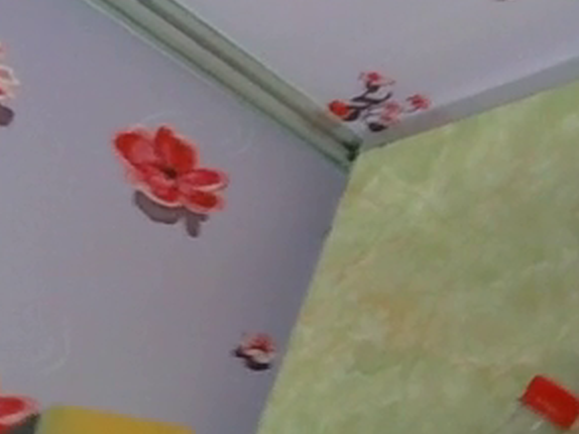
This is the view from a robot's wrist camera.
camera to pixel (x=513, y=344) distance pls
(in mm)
480 millimeters

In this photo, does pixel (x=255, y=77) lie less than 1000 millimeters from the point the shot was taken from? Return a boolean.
true

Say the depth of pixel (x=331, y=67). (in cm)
73.0 centimeters

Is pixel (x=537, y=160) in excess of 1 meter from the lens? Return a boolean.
false

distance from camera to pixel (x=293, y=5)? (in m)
0.673 meters

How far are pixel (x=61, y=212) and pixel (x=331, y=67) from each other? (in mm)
273 millimeters

